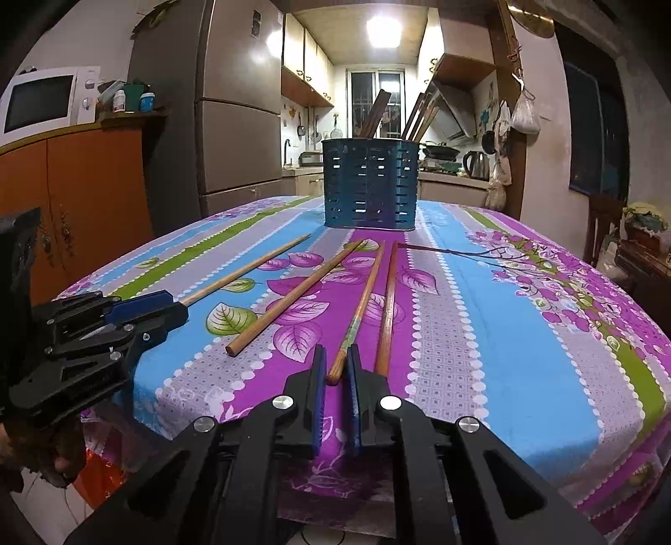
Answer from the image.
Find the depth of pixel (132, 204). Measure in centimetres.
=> 67.7
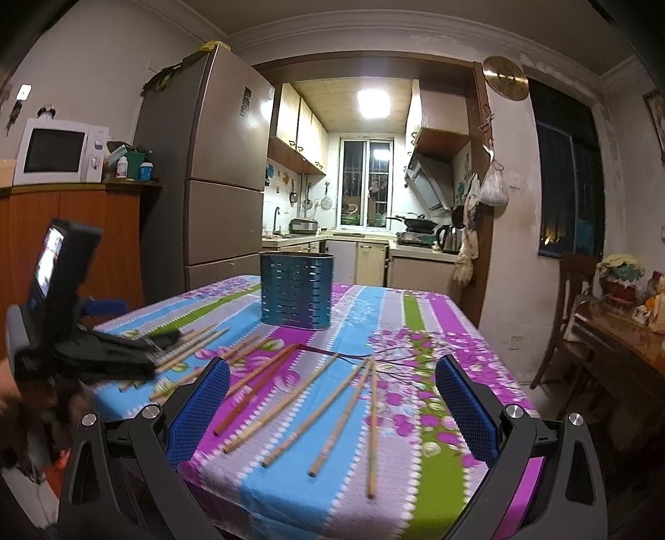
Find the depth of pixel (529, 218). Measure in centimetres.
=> 114.5
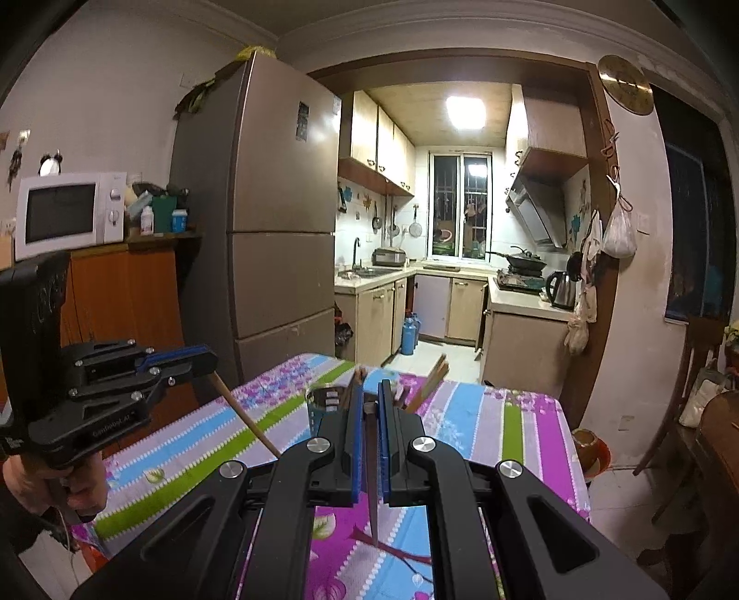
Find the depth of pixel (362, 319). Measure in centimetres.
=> 183.9
